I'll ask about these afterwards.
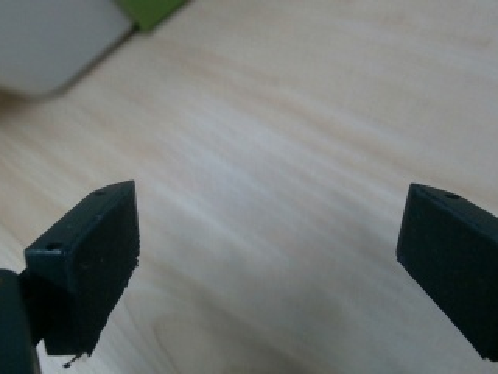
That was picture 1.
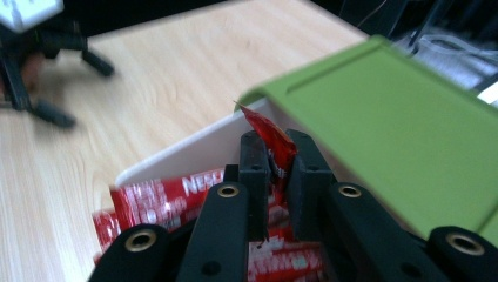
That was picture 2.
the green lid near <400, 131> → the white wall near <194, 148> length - 0.123m
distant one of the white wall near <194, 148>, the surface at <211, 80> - the surface at <211, 80>
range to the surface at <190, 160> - 0.160m
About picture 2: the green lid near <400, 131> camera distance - 0.149m
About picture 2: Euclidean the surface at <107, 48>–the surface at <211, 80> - 0.178m
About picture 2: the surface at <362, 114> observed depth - 0.156m
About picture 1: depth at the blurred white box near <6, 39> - 0.145m
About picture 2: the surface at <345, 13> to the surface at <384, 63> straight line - 1.621m
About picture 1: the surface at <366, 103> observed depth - 0.179m
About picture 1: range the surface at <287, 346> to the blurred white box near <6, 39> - 0.174m
